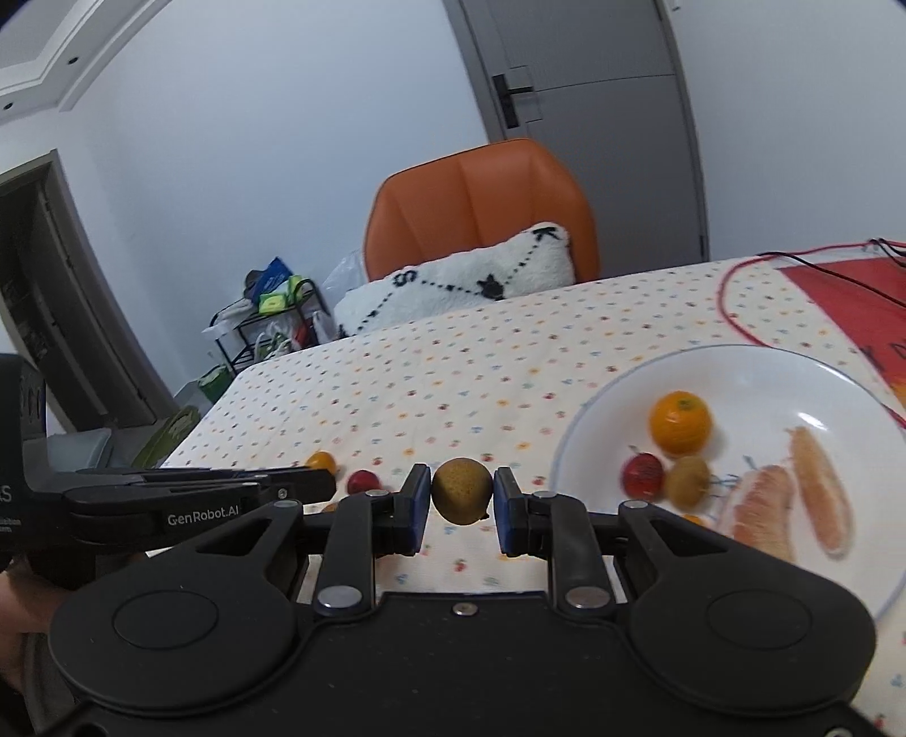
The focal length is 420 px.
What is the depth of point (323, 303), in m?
2.031
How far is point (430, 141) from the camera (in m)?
1.569
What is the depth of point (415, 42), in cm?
132.1
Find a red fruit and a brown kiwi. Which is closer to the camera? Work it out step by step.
Red fruit: at (644, 474), depth ≈ 20.3 cm
Brown kiwi: at (460, 490), depth ≈ 12.4 cm
Comparison: 12.4 < 20.3
Closer: brown kiwi
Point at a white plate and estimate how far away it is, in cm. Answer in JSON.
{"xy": [752, 368], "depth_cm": 22.5}
